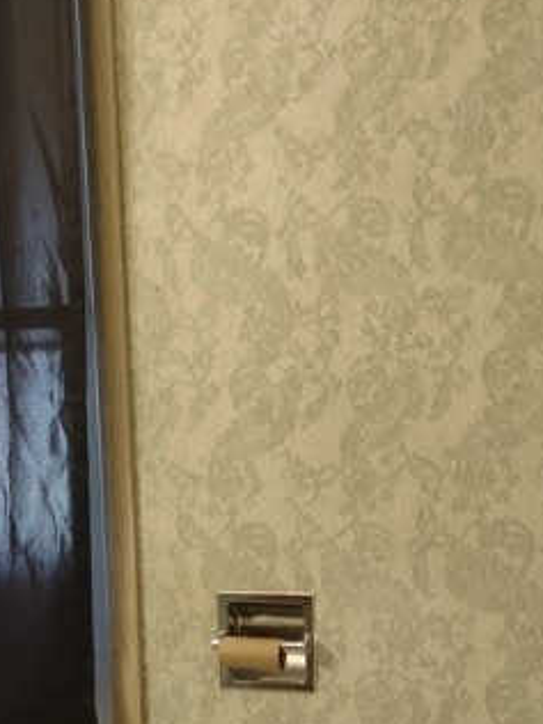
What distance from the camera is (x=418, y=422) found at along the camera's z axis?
204 centimetres

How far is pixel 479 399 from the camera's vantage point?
2.01 m

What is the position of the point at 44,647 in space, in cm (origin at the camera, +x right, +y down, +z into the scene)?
(-40, 50, 213)

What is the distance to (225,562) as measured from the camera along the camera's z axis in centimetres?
213

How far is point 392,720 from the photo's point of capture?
6.68ft

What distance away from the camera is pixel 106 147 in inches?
86.0

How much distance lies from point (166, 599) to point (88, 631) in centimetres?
15

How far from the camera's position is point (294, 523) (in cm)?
209

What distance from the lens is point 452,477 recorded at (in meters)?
2.02

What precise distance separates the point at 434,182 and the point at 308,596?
70cm

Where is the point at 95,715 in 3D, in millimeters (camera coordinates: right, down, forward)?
(-310, 621, 2137)

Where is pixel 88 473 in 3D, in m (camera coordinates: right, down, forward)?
(-0.32, 0.19, 2.15)

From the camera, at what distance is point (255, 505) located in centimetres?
211

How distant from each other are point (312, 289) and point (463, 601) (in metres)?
0.56

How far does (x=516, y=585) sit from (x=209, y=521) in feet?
1.73

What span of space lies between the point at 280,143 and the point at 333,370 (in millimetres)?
378

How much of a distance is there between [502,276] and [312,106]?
0.41 meters

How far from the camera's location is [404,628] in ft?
6.68
